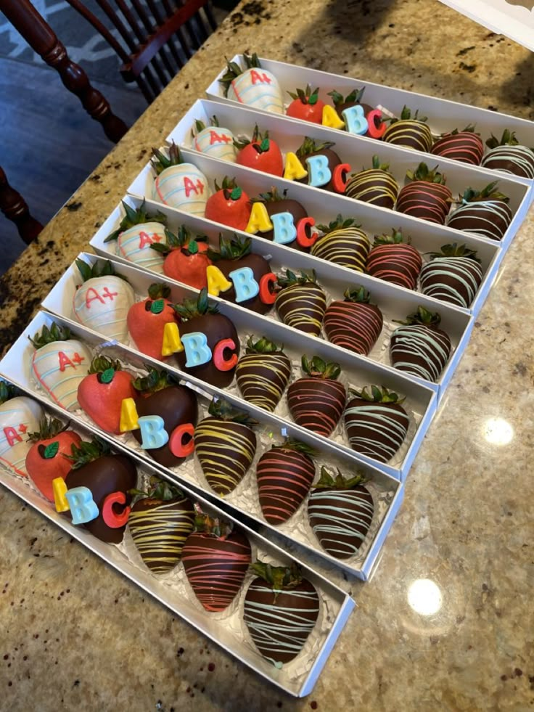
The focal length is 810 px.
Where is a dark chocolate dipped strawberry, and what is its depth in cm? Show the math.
Pixel: (280, 612)
Opposite edges: (279, 566), (281, 667)
Size in the image = sqrt((281 - 279)^2 + (667 - 566)^2) = 101 px
Physical size ≈ 5.2 cm
Depth = focal length * physical size / size in the image = 810 * 5.2 / 101 = 41.7 cm
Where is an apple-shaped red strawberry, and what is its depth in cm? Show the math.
Pixel: (50, 454)
Opposite edges: (41, 493), (57, 419)
Size in the image = sqrt((57 - 41)^2 + (493 - 419)^2) = 76 px
Physical size ≈ 4.5 cm
Depth = focal length * physical size / size in the image = 810 * 4.5 / 76 = 48.0 cm
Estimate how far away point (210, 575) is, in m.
0.432
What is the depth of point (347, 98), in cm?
56.0
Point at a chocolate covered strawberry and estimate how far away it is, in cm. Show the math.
Pixel: (215, 562)
Opposite edges: (214, 519), (218, 612)
Size in the image = sqrt((218 - 214)^2 + (612 - 519)^2) = 93 px
Physical size ≈ 5.1 cm
Depth = focal length * physical size / size in the image = 810 * 5.1 / 93 = 44.4 cm
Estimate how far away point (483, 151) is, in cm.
53.3
